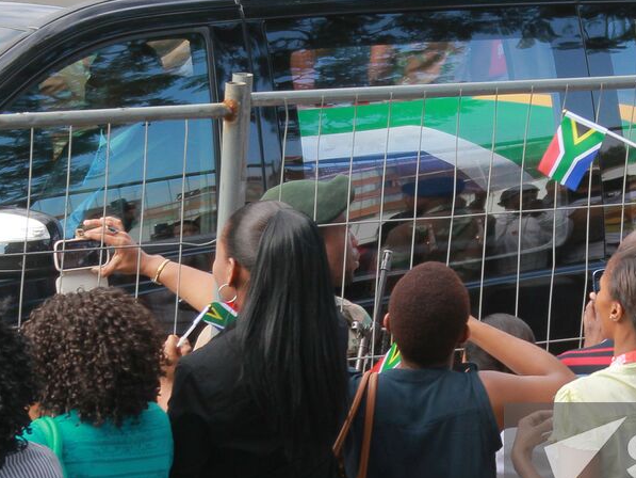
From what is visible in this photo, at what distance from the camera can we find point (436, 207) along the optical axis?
371 inches

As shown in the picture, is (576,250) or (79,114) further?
(576,250)

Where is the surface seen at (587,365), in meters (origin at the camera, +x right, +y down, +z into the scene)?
(0.62, 0.29, 8.09)

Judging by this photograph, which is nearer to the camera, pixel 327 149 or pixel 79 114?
pixel 79 114

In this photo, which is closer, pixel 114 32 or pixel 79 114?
pixel 79 114

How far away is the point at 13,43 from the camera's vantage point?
893 centimetres

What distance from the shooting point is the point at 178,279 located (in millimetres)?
8490

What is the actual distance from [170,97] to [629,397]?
2502mm

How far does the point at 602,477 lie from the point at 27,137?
2025 mm

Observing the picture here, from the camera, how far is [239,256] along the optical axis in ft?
24.6

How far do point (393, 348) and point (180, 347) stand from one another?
0.48 meters

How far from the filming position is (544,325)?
376 inches

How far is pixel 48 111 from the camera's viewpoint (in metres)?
8.93

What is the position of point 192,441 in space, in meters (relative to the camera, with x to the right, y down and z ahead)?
(-0.25, 0.41, 7.16)

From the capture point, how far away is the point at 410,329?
7.29m

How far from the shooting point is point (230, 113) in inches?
322

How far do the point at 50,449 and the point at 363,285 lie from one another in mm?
2339

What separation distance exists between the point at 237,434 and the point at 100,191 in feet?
5.82

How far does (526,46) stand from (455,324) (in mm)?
2971

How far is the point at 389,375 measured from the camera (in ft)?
24.4

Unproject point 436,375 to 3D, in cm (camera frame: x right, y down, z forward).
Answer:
(25, 29, 740)
